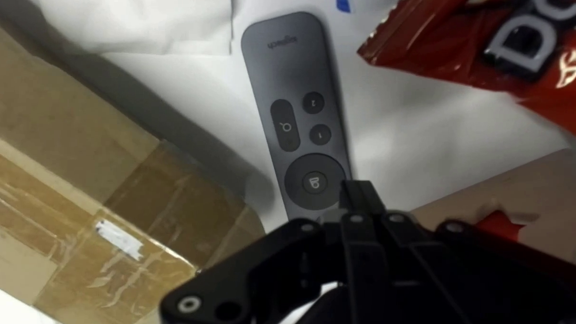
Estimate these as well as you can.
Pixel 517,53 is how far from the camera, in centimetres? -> 13.0
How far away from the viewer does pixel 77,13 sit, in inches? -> 7.5
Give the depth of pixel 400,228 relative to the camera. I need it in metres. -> 0.121
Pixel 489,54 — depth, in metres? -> 0.133
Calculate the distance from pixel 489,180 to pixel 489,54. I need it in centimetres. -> 11.4
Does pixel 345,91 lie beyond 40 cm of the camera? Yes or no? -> No
